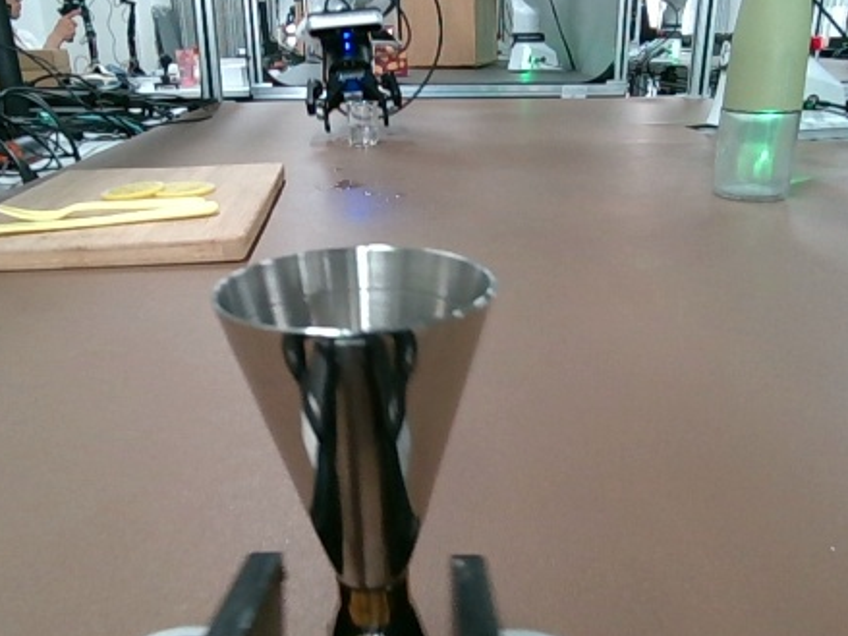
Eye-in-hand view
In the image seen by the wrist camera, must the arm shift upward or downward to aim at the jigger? up
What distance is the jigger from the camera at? 107 millimeters
